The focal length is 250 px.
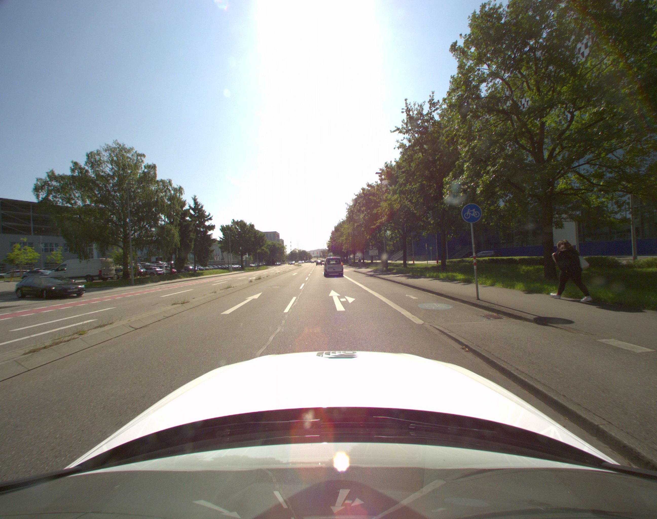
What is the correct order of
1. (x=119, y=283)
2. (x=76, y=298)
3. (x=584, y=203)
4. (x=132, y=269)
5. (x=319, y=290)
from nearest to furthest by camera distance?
(x=319, y=290)
(x=584, y=203)
(x=76, y=298)
(x=119, y=283)
(x=132, y=269)

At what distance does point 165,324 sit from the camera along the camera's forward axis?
6244 mm

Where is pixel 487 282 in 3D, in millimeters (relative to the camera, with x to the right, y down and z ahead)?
(6647, 1051, 10568)

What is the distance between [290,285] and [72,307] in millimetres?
9942

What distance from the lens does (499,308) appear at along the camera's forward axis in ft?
20.5

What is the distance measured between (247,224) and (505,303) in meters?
70.2

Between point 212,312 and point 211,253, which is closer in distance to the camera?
point 212,312

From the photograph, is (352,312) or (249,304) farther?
(249,304)

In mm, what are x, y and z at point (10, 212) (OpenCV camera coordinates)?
(-90383, -12648, 68846)

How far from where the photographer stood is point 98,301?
12631 millimetres

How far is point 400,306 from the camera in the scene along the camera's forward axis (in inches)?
296

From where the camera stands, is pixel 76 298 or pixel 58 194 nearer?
pixel 76 298

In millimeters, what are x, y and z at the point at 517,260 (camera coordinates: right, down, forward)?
(16430, 213, 21945)

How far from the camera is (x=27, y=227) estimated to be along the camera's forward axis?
74577mm

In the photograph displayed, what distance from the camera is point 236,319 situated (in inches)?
257

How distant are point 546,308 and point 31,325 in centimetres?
1390

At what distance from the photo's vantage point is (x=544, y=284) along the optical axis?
913 centimetres

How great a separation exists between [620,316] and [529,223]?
13375 mm

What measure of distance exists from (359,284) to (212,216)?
124 ft

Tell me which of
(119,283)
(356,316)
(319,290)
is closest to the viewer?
(356,316)

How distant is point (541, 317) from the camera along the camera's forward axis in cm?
519

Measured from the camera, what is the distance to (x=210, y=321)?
6293mm

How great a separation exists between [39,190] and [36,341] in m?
29.3
